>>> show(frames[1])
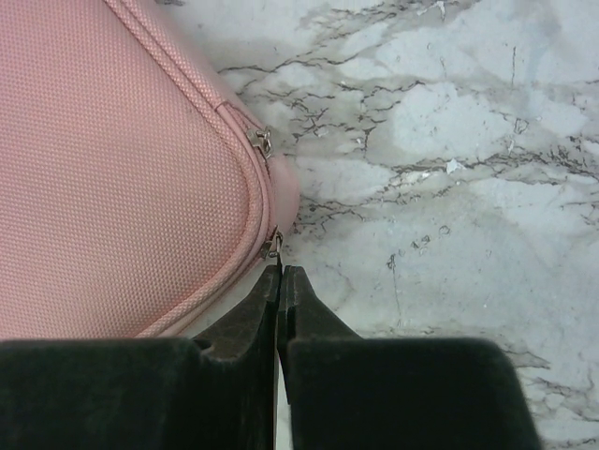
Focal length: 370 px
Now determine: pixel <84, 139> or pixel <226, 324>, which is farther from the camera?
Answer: pixel <84, 139>
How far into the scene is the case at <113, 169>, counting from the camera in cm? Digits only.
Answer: 12.9
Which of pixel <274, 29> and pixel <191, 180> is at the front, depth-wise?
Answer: pixel <191, 180>
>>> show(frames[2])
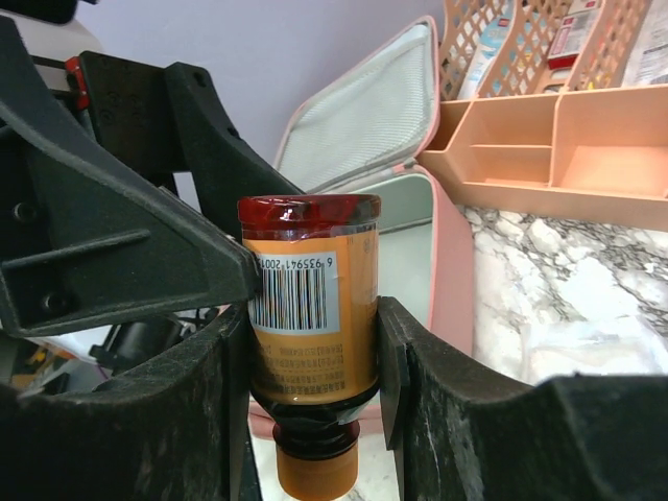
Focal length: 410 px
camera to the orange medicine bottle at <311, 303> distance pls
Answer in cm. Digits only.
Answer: 11.3
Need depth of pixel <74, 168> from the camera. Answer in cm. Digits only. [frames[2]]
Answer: 11.6
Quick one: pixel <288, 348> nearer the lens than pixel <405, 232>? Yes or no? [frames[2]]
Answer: yes
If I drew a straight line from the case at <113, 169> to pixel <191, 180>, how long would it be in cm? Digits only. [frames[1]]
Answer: 2.9
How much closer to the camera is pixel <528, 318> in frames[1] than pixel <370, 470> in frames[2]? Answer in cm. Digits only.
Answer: 13.9
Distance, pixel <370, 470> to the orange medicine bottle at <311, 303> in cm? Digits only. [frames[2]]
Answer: 29.9
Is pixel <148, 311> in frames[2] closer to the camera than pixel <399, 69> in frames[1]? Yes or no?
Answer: yes
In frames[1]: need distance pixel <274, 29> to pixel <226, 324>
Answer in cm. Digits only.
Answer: 19.1
